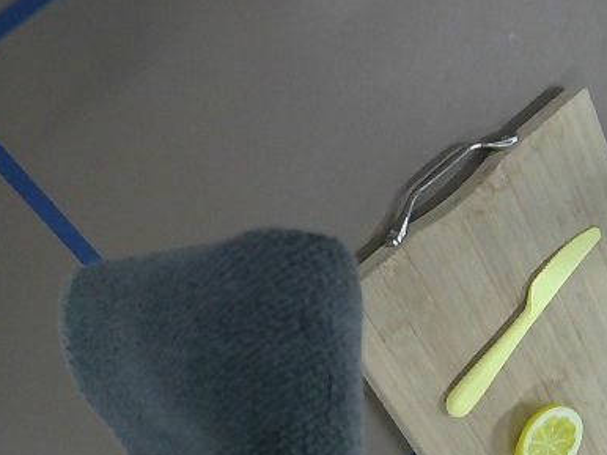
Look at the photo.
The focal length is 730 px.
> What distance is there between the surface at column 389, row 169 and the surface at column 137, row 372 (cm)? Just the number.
35.2
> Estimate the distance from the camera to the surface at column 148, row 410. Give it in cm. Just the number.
14.4
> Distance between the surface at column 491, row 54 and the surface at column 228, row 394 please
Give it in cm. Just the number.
42.3
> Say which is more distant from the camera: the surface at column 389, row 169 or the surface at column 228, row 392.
surface at column 389, row 169
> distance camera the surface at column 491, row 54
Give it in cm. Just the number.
49.6
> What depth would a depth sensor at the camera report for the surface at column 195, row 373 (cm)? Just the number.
12.6
